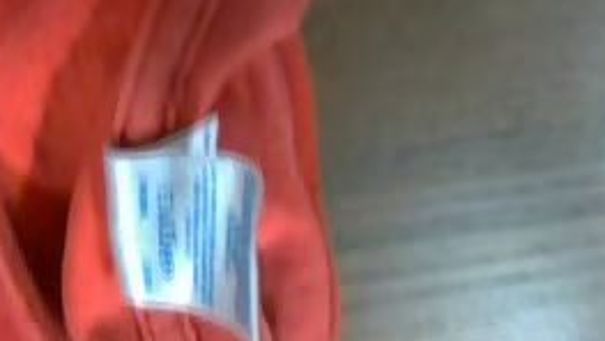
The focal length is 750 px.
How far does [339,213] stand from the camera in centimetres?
20.9

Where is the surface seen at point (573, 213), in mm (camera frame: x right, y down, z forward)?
(79, 13, 222)

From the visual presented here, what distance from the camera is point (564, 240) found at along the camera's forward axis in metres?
0.225

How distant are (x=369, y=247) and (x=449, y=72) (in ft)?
0.176

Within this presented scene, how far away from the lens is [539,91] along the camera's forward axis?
8.05 inches

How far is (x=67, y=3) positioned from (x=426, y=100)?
0.308 feet

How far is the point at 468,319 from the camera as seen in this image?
0.231 metres

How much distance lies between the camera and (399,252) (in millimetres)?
217

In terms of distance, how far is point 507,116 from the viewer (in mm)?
206

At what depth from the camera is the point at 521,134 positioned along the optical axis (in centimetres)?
20.8

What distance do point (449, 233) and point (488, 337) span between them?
4.2cm

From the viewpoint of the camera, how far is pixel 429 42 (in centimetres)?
19.4

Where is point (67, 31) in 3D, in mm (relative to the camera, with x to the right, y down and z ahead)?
(-49, -29, 156)

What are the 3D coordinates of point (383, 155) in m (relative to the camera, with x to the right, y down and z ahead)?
(0.021, -0.004, 0.204)

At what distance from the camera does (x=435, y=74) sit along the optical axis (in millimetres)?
198
